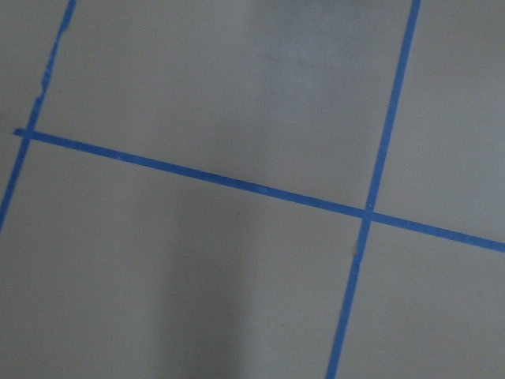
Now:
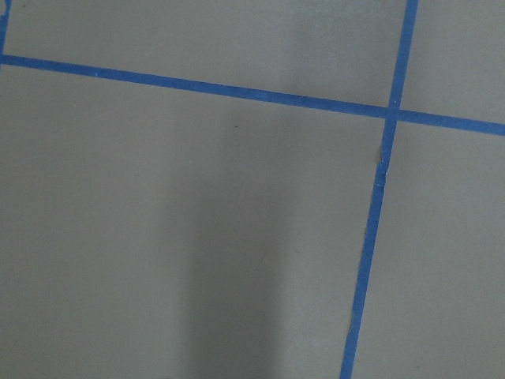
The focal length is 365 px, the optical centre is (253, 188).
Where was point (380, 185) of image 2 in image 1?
[355, 274]
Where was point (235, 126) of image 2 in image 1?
[238, 214]
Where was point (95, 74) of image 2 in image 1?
[119, 157]
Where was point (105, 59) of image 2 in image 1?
[129, 145]
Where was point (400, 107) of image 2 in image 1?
[374, 210]
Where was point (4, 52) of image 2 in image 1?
[35, 129]
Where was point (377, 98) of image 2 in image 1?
[356, 201]
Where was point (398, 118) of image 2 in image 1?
[372, 219]
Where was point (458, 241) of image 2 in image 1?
[415, 324]
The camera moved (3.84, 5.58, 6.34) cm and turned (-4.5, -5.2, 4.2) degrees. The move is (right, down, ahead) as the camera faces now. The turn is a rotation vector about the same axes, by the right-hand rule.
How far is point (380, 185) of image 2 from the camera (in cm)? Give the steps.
Match in image 1: (355, 274)
Lens distortion: small
Corrected for the turn = (355, 274) rotated by (4.5, 5.2, -4.2) degrees = (395, 237)
Shift in y = 237 − 185 = 52 px
Pixels from centre = 237 − 188 = 49 px
Depth = (focal length × move down − pixels from centre × move ahead) ÷ shift = (365 × 5.58 − 49 × 6.34) ÷ 52 = (2036.7 − 310.66) ÷ 52 = 1726.04 ÷ 52 = 33.2 cm
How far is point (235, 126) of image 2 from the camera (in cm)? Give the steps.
Match in image 1: (238, 214)
Lens distortion: small
Corrected for the turn = (238, 214) rotated by (4.5, 5.2, -4.2) degrees = (272, 185)
Shift in y = 185 − 126 = 59 px
Pixels from centre = 185 − 188 = -3 px
Depth = (focal length × move down − pixels from centre × move ahead) ÷ shift = (365 × 5.58 − (-3) × 6.34) ÷ 59 = (2036.7 − (-19.02)) ÷ 59 = 2055.72 ÷ 59 = 34.8 cm
